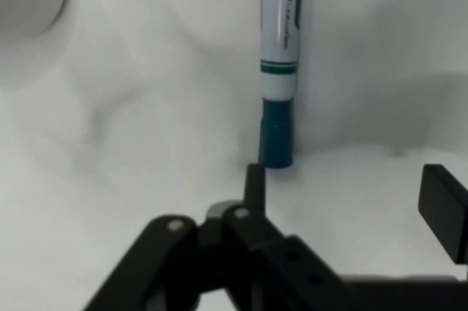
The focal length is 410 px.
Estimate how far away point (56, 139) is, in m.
0.24
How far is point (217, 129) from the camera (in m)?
0.21
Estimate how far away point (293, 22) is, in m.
0.17
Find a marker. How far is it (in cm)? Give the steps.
Location: (280, 22)
Edge pixels: (260, 53), (299, 53)
Apparent span = 299 - 260 = 39 px
True span: about 1.7 cm
Distance = focal length * true span / apparent span = 410 * 1.7 / 39 = 17.9 cm
